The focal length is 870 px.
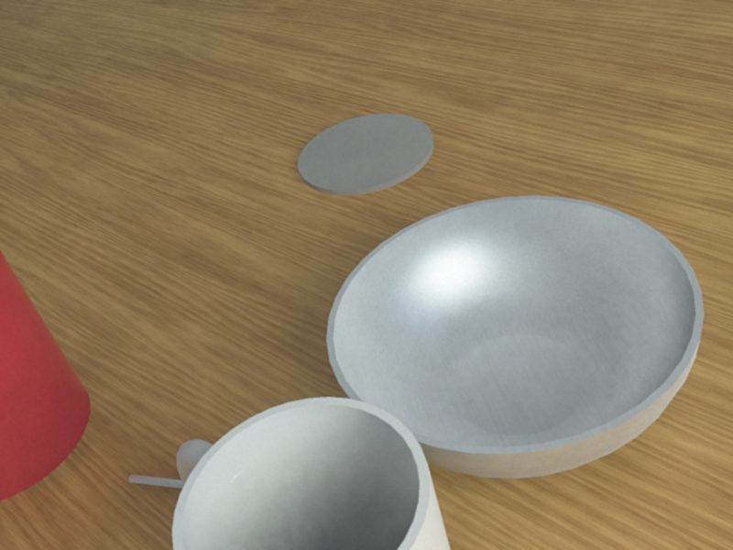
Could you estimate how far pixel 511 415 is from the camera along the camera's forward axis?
37.7 cm

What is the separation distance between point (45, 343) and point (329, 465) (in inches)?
7.06

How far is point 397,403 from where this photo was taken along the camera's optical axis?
1.254ft

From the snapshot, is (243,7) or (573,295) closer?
(573,295)

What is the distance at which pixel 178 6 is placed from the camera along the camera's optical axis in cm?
86.3

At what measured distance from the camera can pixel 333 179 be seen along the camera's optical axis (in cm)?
55.2

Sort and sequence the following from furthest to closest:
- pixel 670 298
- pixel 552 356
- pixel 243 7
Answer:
1. pixel 243 7
2. pixel 552 356
3. pixel 670 298

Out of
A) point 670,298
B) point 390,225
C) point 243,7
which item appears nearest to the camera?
point 670,298

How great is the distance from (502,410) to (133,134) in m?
0.411

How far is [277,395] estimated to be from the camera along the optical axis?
42.2cm

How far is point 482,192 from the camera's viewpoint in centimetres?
51.4

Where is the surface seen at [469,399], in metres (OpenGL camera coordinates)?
(0.046, -0.056, -0.389)

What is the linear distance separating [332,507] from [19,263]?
0.340 meters

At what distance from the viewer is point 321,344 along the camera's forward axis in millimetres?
443

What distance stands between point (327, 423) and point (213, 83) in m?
0.485

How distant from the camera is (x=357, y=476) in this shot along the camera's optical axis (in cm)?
30.0

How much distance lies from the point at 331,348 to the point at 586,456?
0.113m

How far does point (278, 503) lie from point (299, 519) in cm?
1.4

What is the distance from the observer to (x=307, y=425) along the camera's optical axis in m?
0.285

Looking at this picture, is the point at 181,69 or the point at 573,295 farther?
the point at 181,69

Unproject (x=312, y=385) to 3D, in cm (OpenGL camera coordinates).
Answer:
(-2.6, -5.4, -42.2)

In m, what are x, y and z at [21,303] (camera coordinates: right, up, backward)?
(-0.156, -0.013, -0.392)

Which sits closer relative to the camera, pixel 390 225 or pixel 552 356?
pixel 552 356
